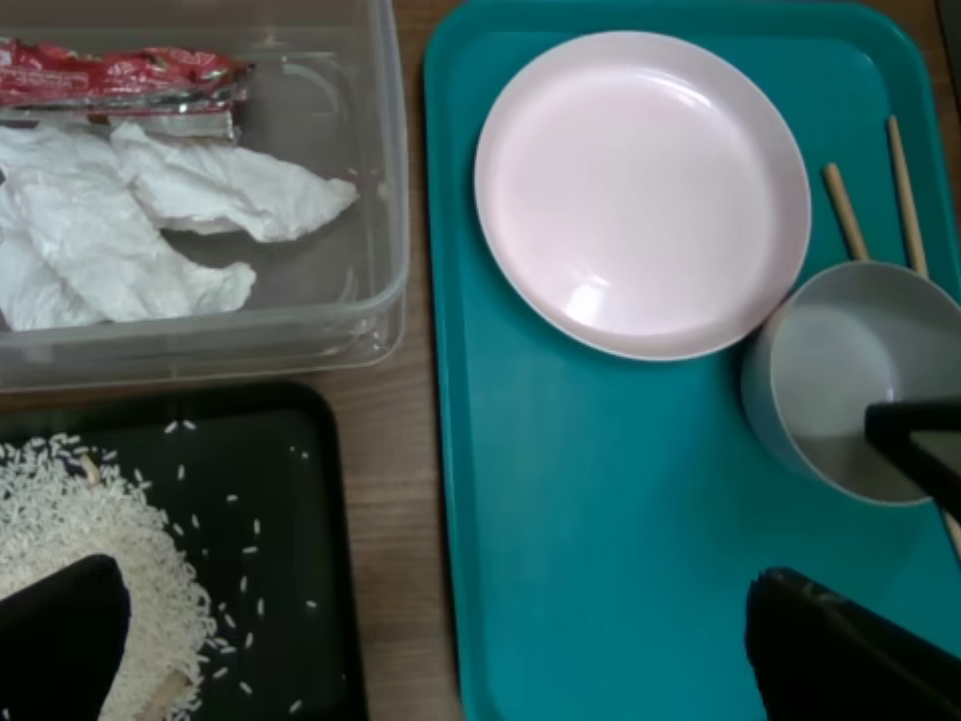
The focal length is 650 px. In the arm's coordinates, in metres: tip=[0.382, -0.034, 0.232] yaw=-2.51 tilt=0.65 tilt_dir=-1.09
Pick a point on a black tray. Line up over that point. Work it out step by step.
Black tray: pixel (259, 453)
Spot straight below the gripper: (384, 514)
Error right in the picture ~ -0.063 m
Error up in the picture ~ 0.029 m
Picture right, in the arm's axes = (cos(yaw), sin(yaw)) = (cos(-2.51), sin(-2.51)) = (-0.807, -0.590)
Picture up, in the arm's axes = (-sin(yaw), cos(yaw)) = (0.590, -0.807)
Move = error right * picture right + error up * picture up = -0.063 * (-0.807, -0.590) + 0.029 * (0.590, -0.807) = (0.068, 0.014) m
Goal = tip + move = (0.382, -0.034) + (0.068, 0.014) = (0.450, -0.020) m
Length of the move = sqrt(0.068**2 + 0.014**2) = 0.069 m
Lined up already (within 0.02 m)? 0.069 >= 0.02, so no
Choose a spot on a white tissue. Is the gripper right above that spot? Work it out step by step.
White tissue: pixel (209, 187)
Spot straight below the gripper: (384, 514)
Error right in the picture ~ -0.085 m
Error up in the picture ~ 0.148 m
Picture right, in the arm's axes = (cos(yaw), sin(yaw)) = (cos(-2.51), sin(-2.51)) = (-0.807, -0.590)
Picture up, in the arm's axes = (-sin(yaw), cos(yaw)) = (0.590, -0.807)
Move = error right * picture right + error up * picture up = -0.085 * (-0.807, -0.590) + 0.148 * (0.590, -0.807) = (0.156, -0.069) m
Goal = tip + move = (0.382, -0.034) + (0.156, -0.069) = (0.538, -0.103) m
Length of the move = sqrt(0.156**2 + (-0.069)**2) = 0.171 m
Lined up (within 0.02 m)? 0.171 >= 0.02, so no
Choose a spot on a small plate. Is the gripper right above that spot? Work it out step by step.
Small plate: pixel (641, 179)
Spot straight below the gripper: (384, 514)
Error right in the picture ~ 0.141 m
Error up in the picture ~ 0.186 m
Picture right, in the arm's axes = (cos(yaw), sin(yaw)) = (cos(-2.51), sin(-2.51)) = (-0.807, -0.590)
Picture up, in the arm's axes = (-sin(yaw), cos(yaw)) = (0.590, -0.807)
Move = error right * picture right + error up * picture up = 0.141 * (-0.807, -0.590) + 0.186 * (0.590, -0.807) = (-0.004, -0.233) m
Goal = tip + move = (0.382, -0.034) + (-0.004, -0.233) = (0.378, -0.267) m
Length of the move = sqrt((-0.004)**2 + (-0.233)**2) = 0.233 m
Lined up (within 0.02 m)? 0.233 >= 0.02, so no
